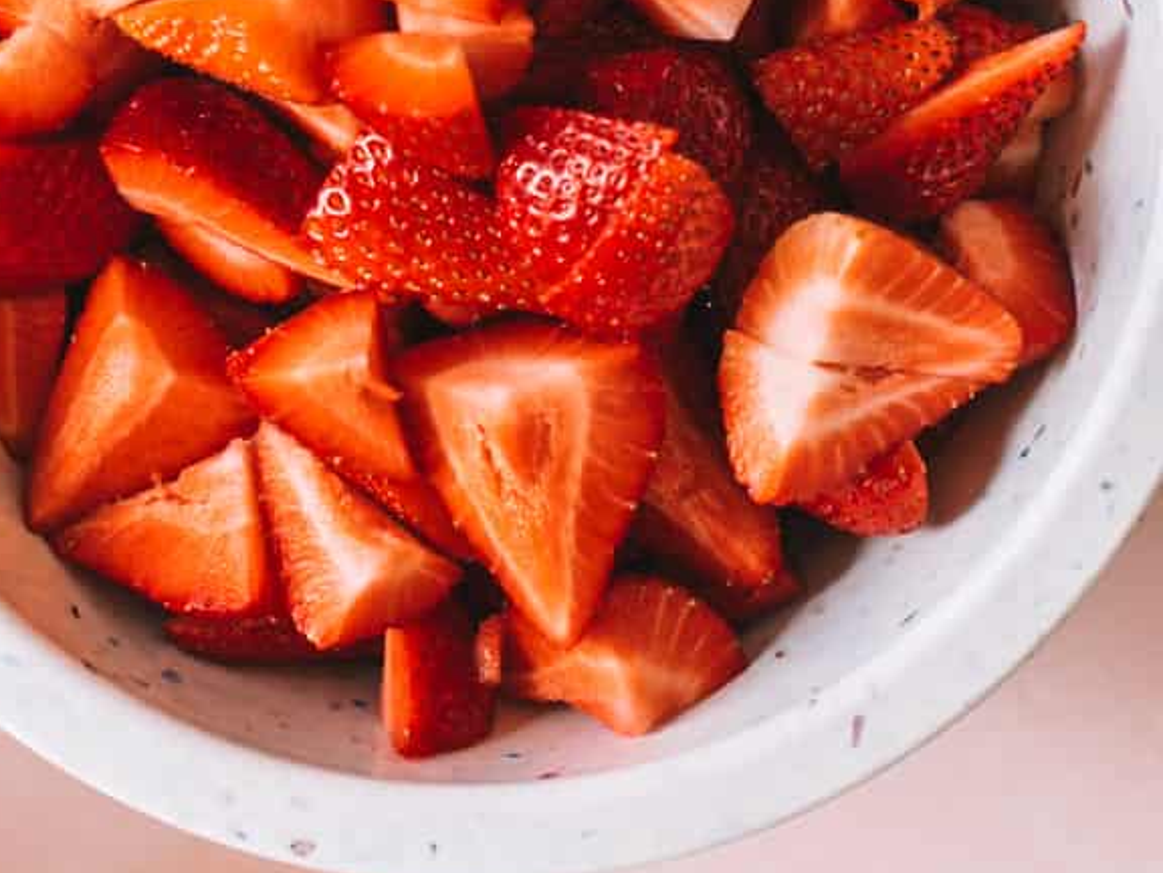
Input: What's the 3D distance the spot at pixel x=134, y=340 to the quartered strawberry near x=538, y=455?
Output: 2.8 inches
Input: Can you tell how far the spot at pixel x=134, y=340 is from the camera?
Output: 25.5 inches
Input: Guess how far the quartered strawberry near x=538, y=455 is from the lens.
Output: 24.5 inches
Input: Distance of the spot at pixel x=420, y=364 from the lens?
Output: 25.2 inches
